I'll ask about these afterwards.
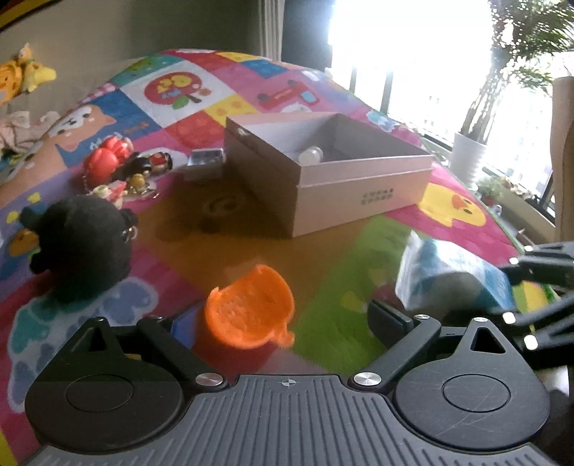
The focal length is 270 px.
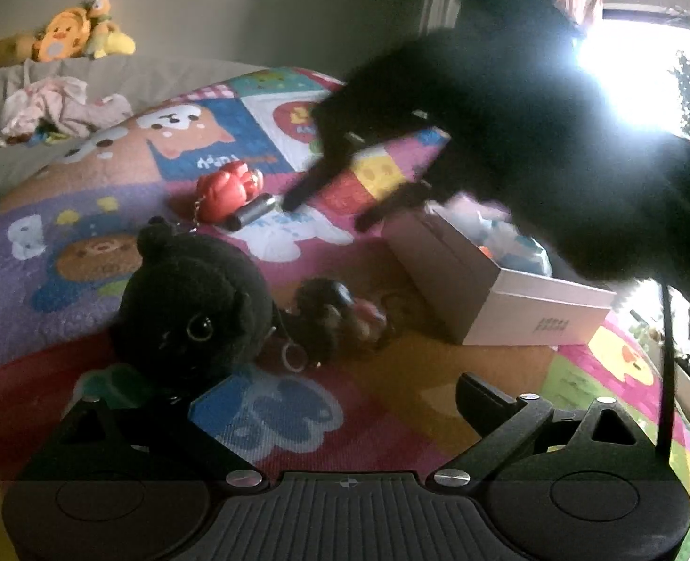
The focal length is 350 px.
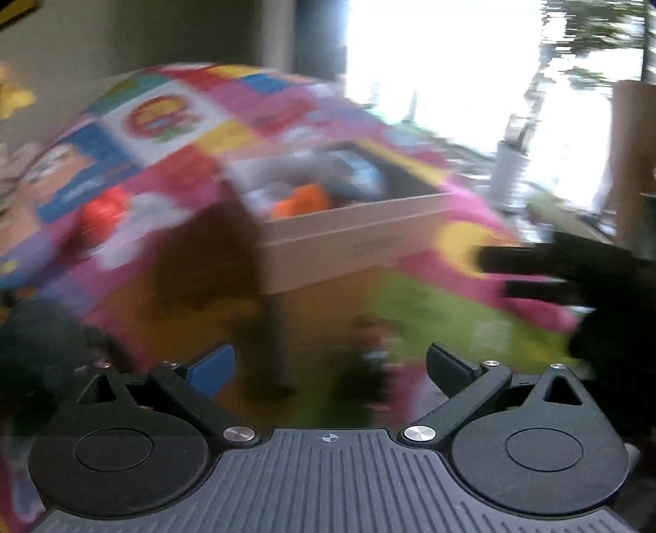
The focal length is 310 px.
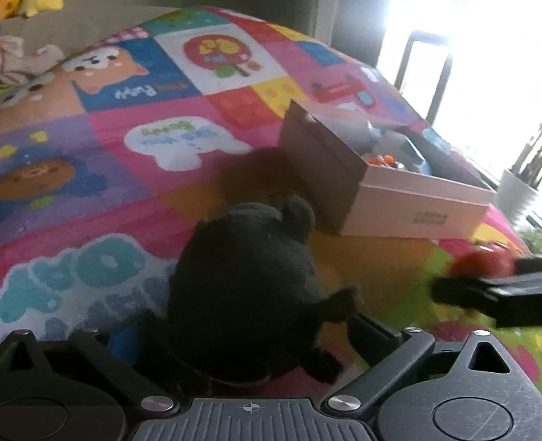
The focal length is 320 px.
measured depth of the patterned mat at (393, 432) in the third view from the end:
17.0 cm
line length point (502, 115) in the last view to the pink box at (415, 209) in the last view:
264.5 cm
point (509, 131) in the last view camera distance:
196.8 cm
